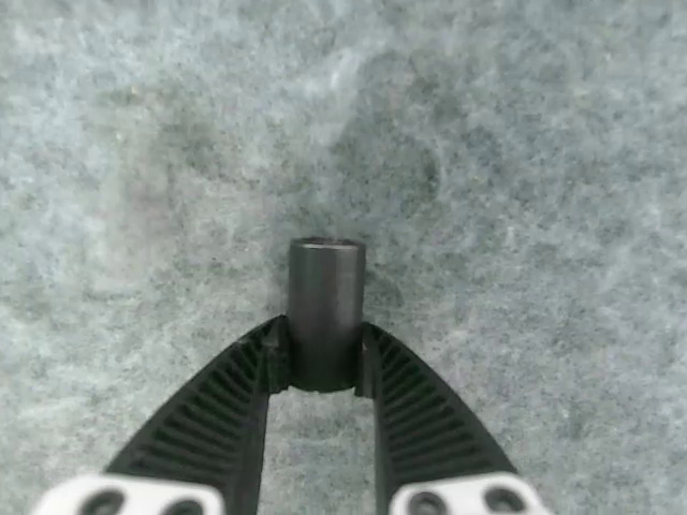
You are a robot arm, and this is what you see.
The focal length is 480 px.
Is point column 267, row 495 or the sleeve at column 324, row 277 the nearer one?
the sleeve at column 324, row 277
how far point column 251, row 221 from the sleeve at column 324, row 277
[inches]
about 1.1 inches
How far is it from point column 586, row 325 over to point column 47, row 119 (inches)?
about 5.9 inches
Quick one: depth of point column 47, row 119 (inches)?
about 4.8 inches
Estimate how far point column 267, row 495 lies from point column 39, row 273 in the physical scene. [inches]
about 3.5 inches
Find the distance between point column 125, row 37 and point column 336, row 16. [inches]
about 2.0 inches
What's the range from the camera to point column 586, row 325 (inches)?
about 5.1 inches
